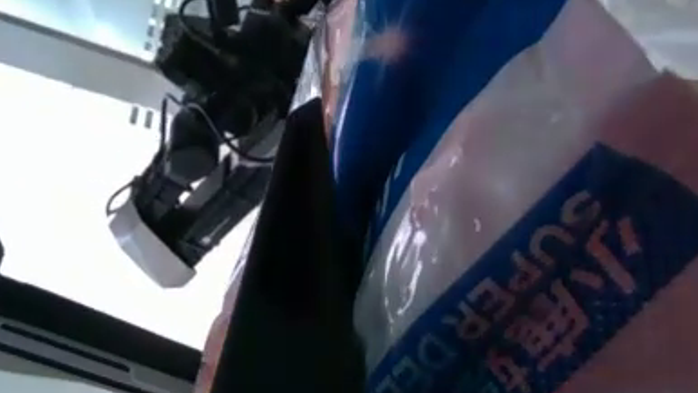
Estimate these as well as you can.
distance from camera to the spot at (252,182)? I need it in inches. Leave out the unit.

28.8

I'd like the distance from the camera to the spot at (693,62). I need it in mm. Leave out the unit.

432

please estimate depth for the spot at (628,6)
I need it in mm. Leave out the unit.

424

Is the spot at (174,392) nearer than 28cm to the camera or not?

No

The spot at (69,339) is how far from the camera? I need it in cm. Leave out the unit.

35.4

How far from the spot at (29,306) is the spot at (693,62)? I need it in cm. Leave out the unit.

46.5

